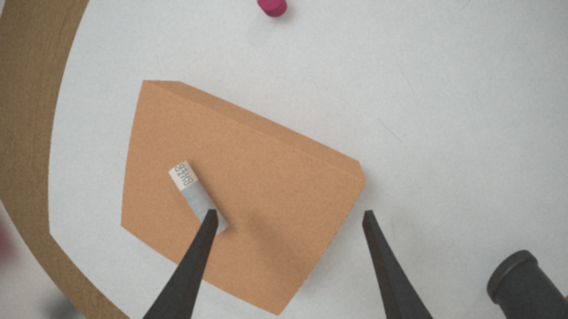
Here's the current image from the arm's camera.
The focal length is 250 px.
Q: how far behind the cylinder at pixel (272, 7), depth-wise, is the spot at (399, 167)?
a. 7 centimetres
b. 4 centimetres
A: b
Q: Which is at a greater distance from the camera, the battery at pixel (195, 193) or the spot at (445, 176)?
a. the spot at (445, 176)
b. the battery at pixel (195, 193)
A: a
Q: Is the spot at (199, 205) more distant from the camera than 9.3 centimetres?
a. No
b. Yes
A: b
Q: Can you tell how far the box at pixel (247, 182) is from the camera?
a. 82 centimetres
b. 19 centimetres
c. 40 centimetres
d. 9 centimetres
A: b
